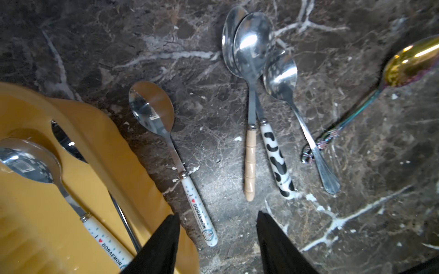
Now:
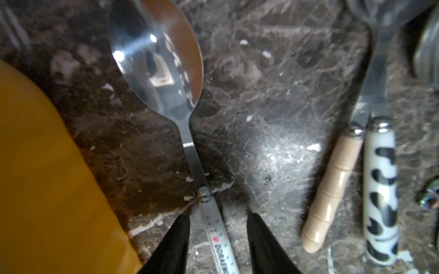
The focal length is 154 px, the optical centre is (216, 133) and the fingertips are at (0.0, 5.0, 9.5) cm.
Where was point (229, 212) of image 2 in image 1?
[200, 185]
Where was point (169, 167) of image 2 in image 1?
[161, 163]
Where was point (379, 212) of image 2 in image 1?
[276, 167]
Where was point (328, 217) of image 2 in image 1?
[252, 175]
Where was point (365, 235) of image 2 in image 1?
[277, 184]
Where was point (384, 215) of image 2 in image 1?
[279, 168]
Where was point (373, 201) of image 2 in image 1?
[272, 162]
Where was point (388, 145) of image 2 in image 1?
[269, 131]
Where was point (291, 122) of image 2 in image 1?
[222, 127]
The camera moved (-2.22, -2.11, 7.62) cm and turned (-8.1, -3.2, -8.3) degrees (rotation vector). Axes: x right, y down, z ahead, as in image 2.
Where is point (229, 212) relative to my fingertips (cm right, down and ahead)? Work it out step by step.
Match in image 1: (200, 185)
Lens distortion: small
With the camera's turn undone = (200, 185) rotated by (8.1, 3.2, 8.3) degrees = (204, 159)
Disparity in y = 159 − 212 = -53 px
Pixels from centre = 159 − 133 = 26 px
Depth = (focal length × move down − pixels from centre × move ahead) / disparity = (154 × (-2.11) − 26 × 7.62) / (-53) = (-324.94 − 198.12) / (-53) = -523.06 / (-53) = 9.9 cm
Right of the camera ≈ 0.9 cm
Down from the camera ≈ 4.8 cm
Offset = (right, down, depth) − fingertips = (0.9, 4.8, 9.9) − (0.0, 5.0, 9.5) = (0.9, -0.2, 0.4) cm
Is that point where the fingertips would close? yes
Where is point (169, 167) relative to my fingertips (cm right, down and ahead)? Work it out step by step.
Match in image 1: (161, 163)
Lens distortion: small
With the camera's turn undone = (161, 163) rotated by (8.1, 3.2, 8.3) degrees = (169, 133)
Disparity in y = 133 − 167 = -34 px
Pixels from centre = 133 − 133 = 0 px
Depth = (focal length × move down − pixels from centre × move ahead) / disparity = (154 × (-2.11) − 0 × 7.62) / (-34) = (-324.94 − 0) / (-34) = -324.94 / (-34) = 9.6 cm
Right of the camera = (x − centre x) × depth / focal length = (169 − 216) × 9.6 / 154 = -2.9 cm
Down from the camera = (y − centre y) × depth / focal length = (167 − 133) × 9.6 / 154 = 2.1 cm
Offset = (right, down, depth) − fingertips = (-2.9, 2.1, 9.6) − (0.0, 5.0, 9.5) = (-2.9, -2.9, 0.1) cm
Is that point where the fingertips would close? no
